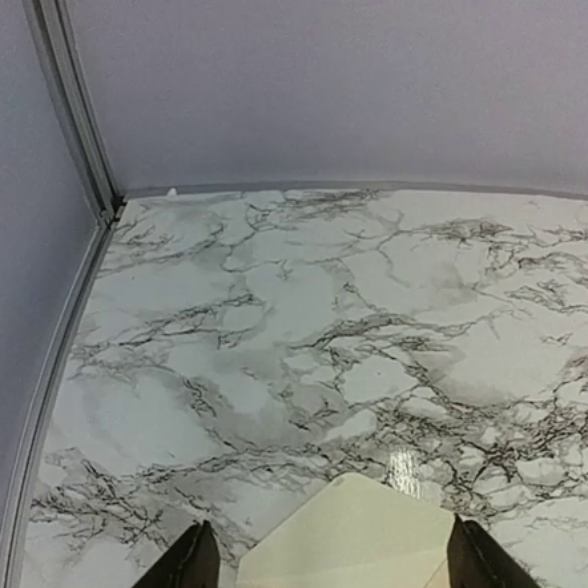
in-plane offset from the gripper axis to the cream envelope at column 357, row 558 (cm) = 1.7 to the right / 16.5 down
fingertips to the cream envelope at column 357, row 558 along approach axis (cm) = 10.9
